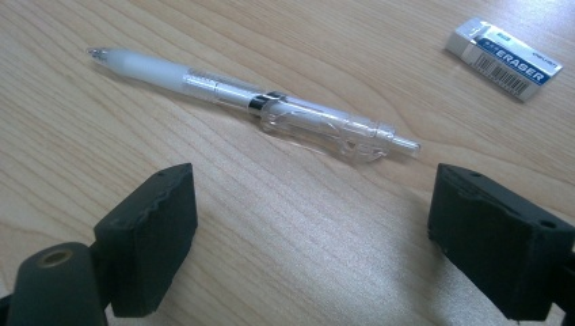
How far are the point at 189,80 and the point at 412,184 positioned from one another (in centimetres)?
9.8

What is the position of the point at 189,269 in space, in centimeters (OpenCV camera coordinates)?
(-3.2, 3.5, 9.5)

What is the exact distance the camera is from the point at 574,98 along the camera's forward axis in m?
0.128

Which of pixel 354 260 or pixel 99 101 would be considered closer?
pixel 354 260

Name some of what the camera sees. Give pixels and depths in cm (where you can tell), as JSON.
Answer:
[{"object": "small white eraser", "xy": [505, 57], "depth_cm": 12.5}, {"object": "clear pen", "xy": [251, 105]}]

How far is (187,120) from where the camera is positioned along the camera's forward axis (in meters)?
0.123

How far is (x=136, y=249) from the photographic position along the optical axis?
59mm

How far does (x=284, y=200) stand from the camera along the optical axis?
10.6 centimetres

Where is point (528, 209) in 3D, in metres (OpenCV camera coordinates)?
(0.051, 0.010, 0.062)

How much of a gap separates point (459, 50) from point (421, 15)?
33 mm

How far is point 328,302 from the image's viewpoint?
0.298ft

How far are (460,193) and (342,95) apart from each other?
0.228 feet

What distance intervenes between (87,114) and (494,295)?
15.3 centimetres

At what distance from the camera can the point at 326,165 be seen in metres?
0.113

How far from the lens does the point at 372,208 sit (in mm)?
105

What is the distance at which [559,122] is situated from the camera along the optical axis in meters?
0.122

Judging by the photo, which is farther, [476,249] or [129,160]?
[129,160]

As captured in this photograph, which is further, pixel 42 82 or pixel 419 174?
pixel 42 82
